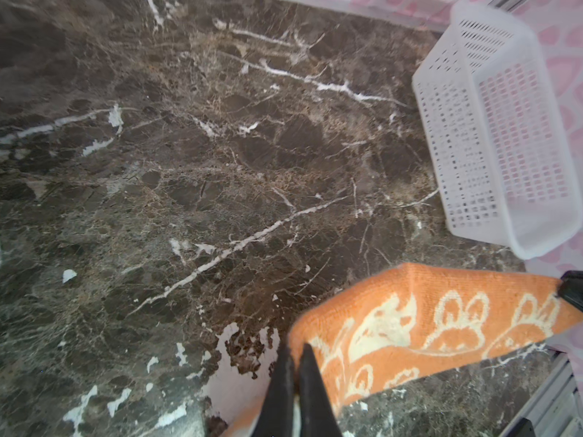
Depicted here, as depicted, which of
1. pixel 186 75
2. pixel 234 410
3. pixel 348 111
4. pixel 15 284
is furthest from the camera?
pixel 348 111

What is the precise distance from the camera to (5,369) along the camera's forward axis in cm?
19.0

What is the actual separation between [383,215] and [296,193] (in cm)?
14.8

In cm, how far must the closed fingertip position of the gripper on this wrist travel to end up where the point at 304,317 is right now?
1.6

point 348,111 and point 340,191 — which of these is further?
point 348,111

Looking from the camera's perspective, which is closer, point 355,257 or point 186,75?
point 186,75

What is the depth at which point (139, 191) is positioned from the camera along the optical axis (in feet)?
0.797

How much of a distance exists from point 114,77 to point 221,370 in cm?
29.6

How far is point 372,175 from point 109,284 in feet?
1.127

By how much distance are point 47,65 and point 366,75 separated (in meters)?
0.391

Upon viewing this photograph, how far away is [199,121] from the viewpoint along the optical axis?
0.905ft

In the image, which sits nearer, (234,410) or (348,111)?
(234,410)

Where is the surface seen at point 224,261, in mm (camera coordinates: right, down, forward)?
(-72, 43, 266)

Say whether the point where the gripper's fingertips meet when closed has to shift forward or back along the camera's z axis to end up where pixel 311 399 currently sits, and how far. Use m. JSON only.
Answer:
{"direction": "back", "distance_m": 0.028}

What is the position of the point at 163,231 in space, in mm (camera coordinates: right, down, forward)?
(-127, 12, 247)

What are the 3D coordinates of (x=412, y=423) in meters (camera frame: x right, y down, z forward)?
(0.171, 0.269, 0.342)

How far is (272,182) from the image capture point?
302mm

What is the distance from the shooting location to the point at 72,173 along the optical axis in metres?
0.223

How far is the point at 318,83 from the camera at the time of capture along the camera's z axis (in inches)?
13.89

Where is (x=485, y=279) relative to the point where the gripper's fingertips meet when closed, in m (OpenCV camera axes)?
(0.123, -0.015, 0.060)

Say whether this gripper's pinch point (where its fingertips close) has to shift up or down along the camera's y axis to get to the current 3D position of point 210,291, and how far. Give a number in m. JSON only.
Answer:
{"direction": "down", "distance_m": 0.020}

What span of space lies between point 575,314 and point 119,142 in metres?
0.403

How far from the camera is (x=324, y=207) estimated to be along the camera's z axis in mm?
328

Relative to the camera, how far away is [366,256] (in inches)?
13.64

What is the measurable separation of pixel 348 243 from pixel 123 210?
0.859 feet

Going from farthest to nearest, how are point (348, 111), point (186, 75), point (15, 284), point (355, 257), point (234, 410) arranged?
point (348, 111) > point (355, 257) > point (186, 75) > point (234, 410) > point (15, 284)

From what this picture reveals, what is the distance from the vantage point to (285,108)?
0.324 m
